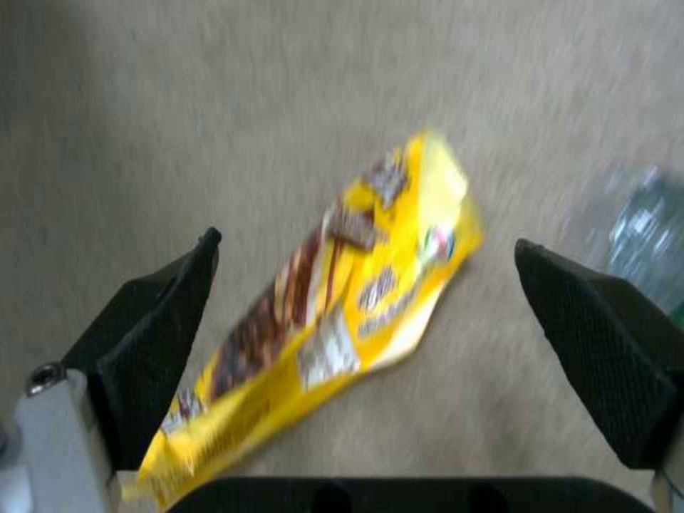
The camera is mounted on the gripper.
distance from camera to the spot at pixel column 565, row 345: 10 centimetres
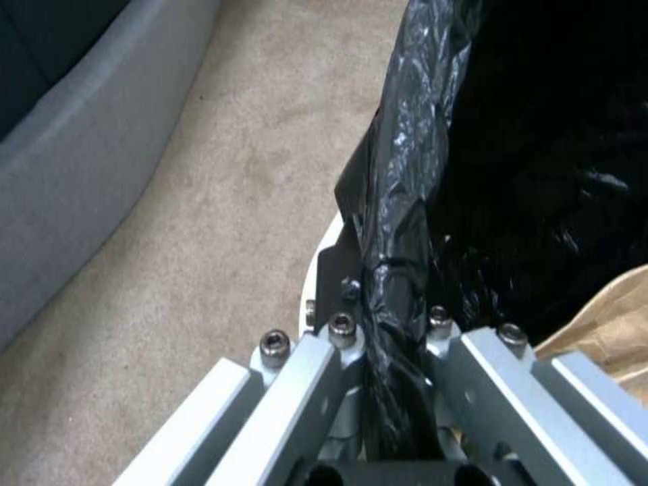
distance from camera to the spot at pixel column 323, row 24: 85 centimetres
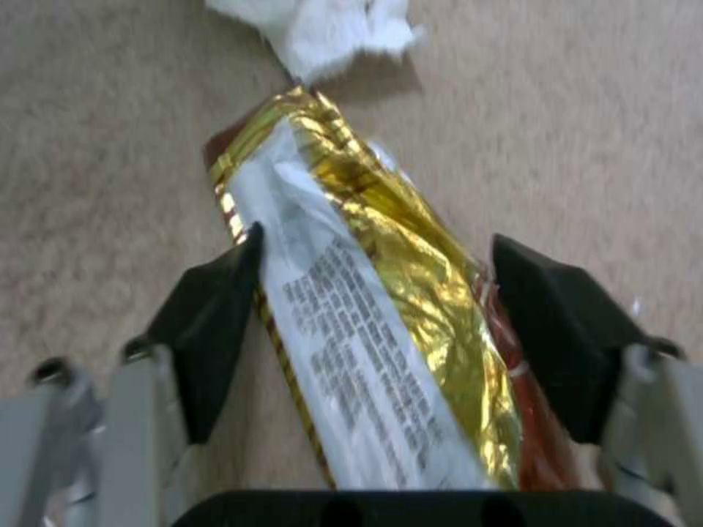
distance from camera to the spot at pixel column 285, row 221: 14 centimetres
